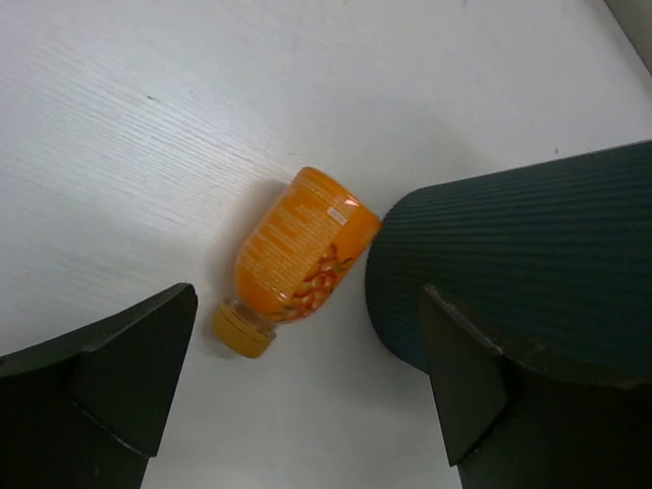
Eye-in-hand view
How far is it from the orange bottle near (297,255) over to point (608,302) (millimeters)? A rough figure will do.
About 146 mm
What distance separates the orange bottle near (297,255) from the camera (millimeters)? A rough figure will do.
About 223 mm
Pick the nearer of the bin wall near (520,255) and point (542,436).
Point (542,436)
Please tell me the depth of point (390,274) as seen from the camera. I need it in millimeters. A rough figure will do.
About 302 mm
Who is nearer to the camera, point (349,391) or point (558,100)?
Point (349,391)
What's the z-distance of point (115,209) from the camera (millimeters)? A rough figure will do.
About 228 mm
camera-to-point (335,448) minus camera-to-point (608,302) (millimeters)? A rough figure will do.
About 154 mm
